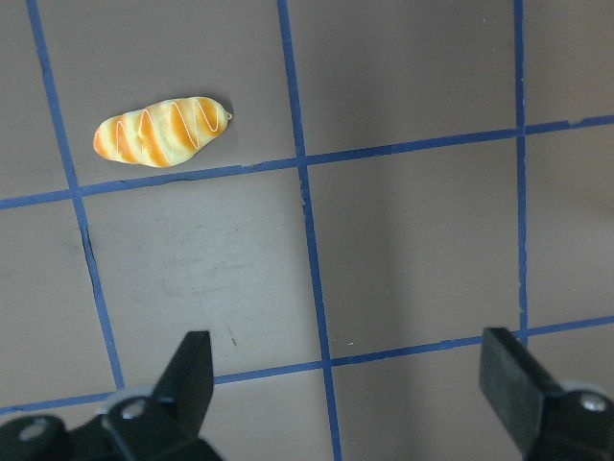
the depth at the surface at (558, 217) in meters? Reply in plain English. About 0.512 m.
How far back from the lens is the surface at (325, 37) in meters? Reply in plain English. Its depth is about 0.455 m.
Looking at this photo, what's the depth of the surface at (385, 151) in meters? Reply in plain English. About 0.484 m.
Find the distance between the surface at (574, 164) and the camera. [meters] Reply in plain English. The camera is 0.500 m from the surface at (574, 164).
Is the surface at (61, 99) more distant from the camera than 0.23 m? yes
Work out whether the surface at (170, 79) or the surface at (426, 376) is the more distant one. Reply in plain English. The surface at (426, 376) is farther.
The surface at (385, 151) from the surface at (558, 217), distance in meters? Reply in plain English. approx 0.217 m
